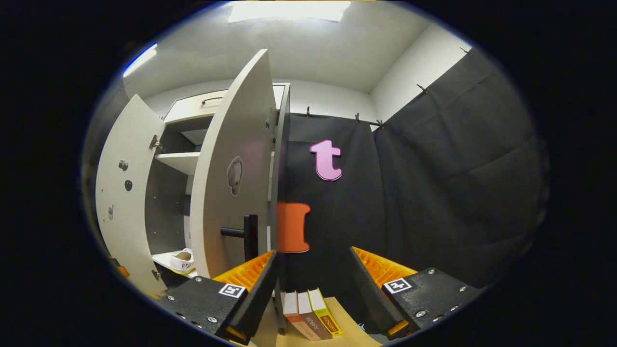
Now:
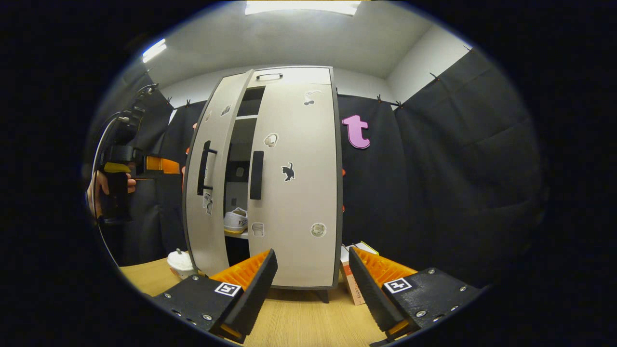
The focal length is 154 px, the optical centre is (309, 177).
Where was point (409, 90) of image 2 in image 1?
[394, 106]
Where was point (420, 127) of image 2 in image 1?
[403, 152]
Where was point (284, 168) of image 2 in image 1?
hidden
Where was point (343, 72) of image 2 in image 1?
[323, 87]
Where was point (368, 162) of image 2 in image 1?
[339, 196]
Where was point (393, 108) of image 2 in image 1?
[373, 129]
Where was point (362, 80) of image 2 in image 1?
[343, 98]
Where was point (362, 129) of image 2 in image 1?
[333, 157]
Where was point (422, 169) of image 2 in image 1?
[402, 204]
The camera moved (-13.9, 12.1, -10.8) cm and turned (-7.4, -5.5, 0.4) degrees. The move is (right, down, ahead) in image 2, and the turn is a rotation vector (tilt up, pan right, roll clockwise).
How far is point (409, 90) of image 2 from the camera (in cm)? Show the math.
Same point in image 1: (394, 106)
Lens distortion: too large to triangulate
Depth by eye ~ 125.0 cm
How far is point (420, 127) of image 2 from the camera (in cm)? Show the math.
Same point in image 1: (403, 152)
Lens distortion: too large to triangulate
Depth by eye ~ 76.7 cm
